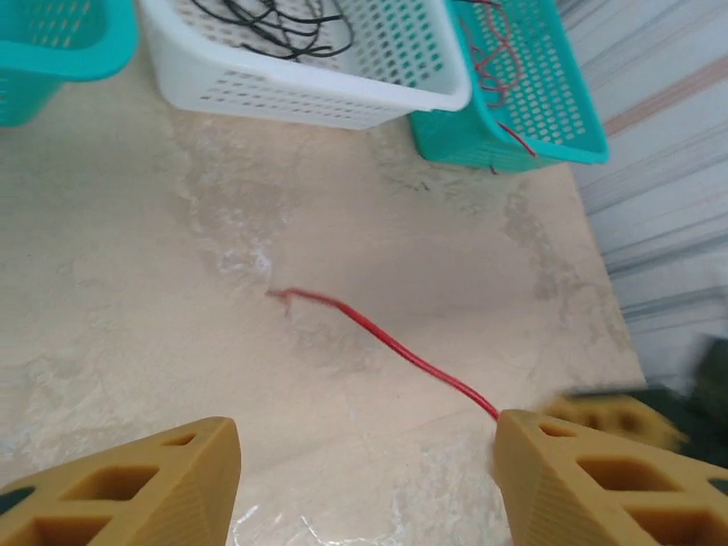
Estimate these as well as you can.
Query: how far behind pixel (115, 172), depth-wise, is pixel (453, 30)? [centimetres]
Result: 10.4 centimetres
Query: how far behind pixel (393, 263), depth-wise, is pixel (457, 199)? [centimetres]
Result: 8.9 centimetres
Query: how far behind pixel (208, 123), depth-wise, is pixel (383, 64)? [centimetres]
Result: 8.4 centimetres
Query: please estimate depth for pixel (555, 221)
[centimetres]
Result: 62.8 centimetres
Query: Report the point-to-point distance between pixel (383, 64) and pixel (555, 221). [centimetres]
Result: 35.2 centimetres
Query: Measure pixel (208, 123) to pixel (393, 263), straight line. [centimetres]
Result: 19.5 centimetres
